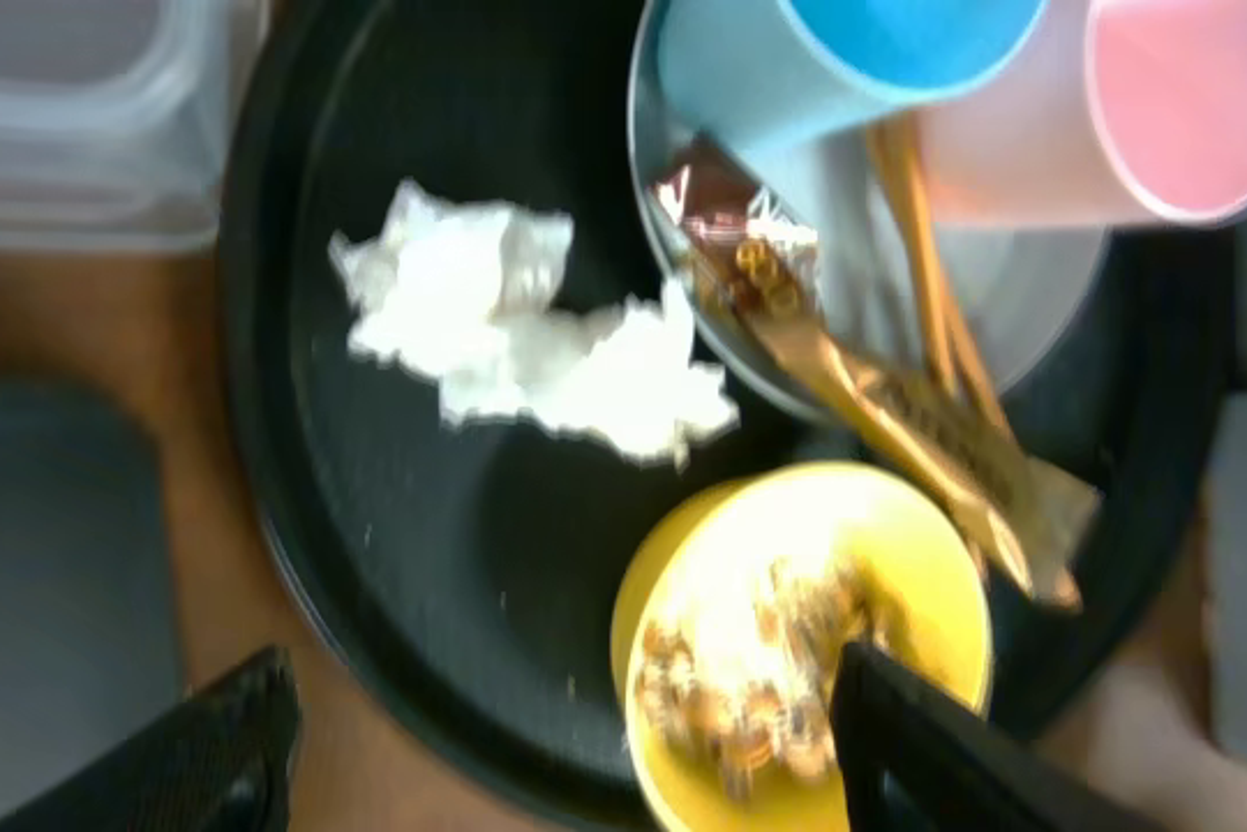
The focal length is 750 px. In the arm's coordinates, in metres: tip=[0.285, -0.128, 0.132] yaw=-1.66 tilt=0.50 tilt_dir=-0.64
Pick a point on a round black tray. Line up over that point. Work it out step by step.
Round black tray: pixel (456, 535)
Where the gripper would land: (443, 509)
Gap right in the picture ≈ 0.004 m
Gap up in the picture ≈ -0.008 m
Picture right, in the arm's axes = (cos(yaw), sin(yaw)) = (cos(-1.66), sin(-1.66)) = (-0.089, -0.996)
Picture up, in the arm's axes = (-sin(yaw), cos(yaw)) = (0.996, -0.089)
Move = gap right * picture right + gap up * picture up = 0.004 * (-0.089, -0.996) + (-0.008) * (0.996, -0.089) = (-0.008, -0.003) m
Goal = tip + move = (0.285, -0.128) + (-0.008, -0.003) = (0.277, -0.131) m
Distance to move = sqrt((-0.008)^2 + (-0.003)^2) = 0.009 m
Already lined up (within 0.02 m)? 0.009 < 0.02, so yes
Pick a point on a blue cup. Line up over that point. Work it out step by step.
Blue cup: pixel (788, 70)
Where the gripper would land: (443, 509)
Gap right in the picture ≈ 0.072 m
Gap up in the picture ≈ 0.113 m
Picture right, in the arm's axes = (cos(yaw), sin(yaw)) = (cos(-1.66), sin(-1.66)) = (-0.089, -0.996)
Picture up, in the arm's axes = (-sin(yaw), cos(yaw)) = (0.996, -0.089)
Move = gap right * picture right + gap up * picture up = 0.072 * (-0.089, -0.996) + 0.113 * (0.996, -0.089) = (0.106, -0.082) m
Goal = tip + move = (0.285, -0.128) + (0.106, -0.082) = (0.391, -0.210) m
Distance to move = sqrt(0.106^2 + (-0.082)^2) = 0.134 m
Already lined up (within 0.02 m)? 0.134 >= 0.02, so no
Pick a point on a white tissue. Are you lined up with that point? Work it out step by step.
White tissue: pixel (456, 278)
Where the gripper would land: (443, 509)
Gap right in the picture ≈ -0.002 m
Gap up in the picture ≈ 0.065 m
Picture right, in the arm's axes = (cos(yaw), sin(yaw)) = (cos(-1.66), sin(-1.66)) = (-0.089, -0.996)
Picture up, in the arm's axes = (-sin(yaw), cos(yaw)) = (0.996, -0.089)
Move = gap right * picture right + gap up * picture up = -0.002 * (-0.089, -0.996) + 0.065 * (0.996, -0.089) = (0.065, -0.004) m
Goal = tip + move = (0.285, -0.128) + (0.065, -0.004) = (0.350, -0.132) m
Distance to move = sqrt(0.065^2 + (-0.004)^2) = 0.065 m
Lined up (within 0.02 m)? 0.065 >= 0.02, so no
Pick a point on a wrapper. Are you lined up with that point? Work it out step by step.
Wrapper: pixel (1019, 507)
Where the gripper would land: (443, 509)
Gap right in the picture ≈ 0.162 m
Gap up in the picture ≈ 0.003 m
Picture right, in the arm's axes = (cos(yaw), sin(yaw)) = (cos(-1.66), sin(-1.66)) = (-0.089, -0.996)
Picture up, in the arm's axes = (-sin(yaw), cos(yaw)) = (0.996, -0.089)
Move = gap right * picture right + gap up * picture up = 0.162 * (-0.089, -0.996) + 0.003 * (0.996, -0.089) = (-0.011, -0.162) m
Goal = tip + move = (0.285, -0.128) + (-0.011, -0.162) = (0.274, -0.290) m
Distance to move = sqrt((-0.011)^2 + (-0.162)^2) = 0.162 m
Lined up (within 0.02 m)? 0.162 >= 0.02, so no
